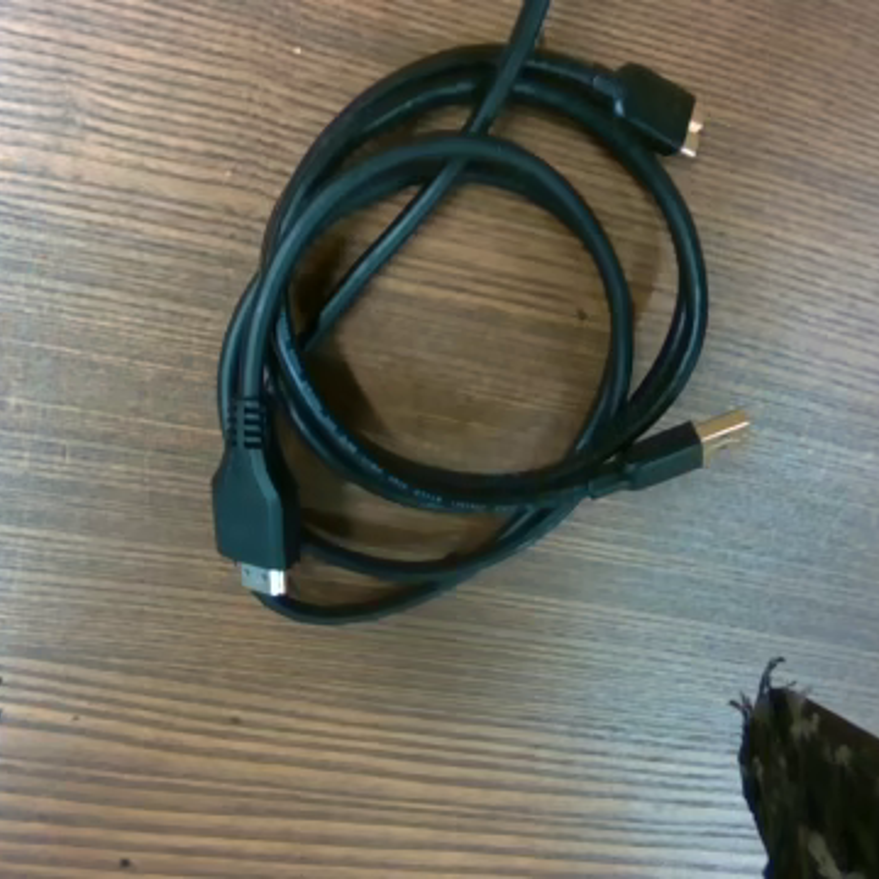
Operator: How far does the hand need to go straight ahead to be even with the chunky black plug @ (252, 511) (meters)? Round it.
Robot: 0.09m.
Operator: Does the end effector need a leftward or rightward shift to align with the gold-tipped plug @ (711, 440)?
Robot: Right.
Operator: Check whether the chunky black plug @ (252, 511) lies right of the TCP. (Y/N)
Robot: N.
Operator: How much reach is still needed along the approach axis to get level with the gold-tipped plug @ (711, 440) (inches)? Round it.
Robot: 4in.
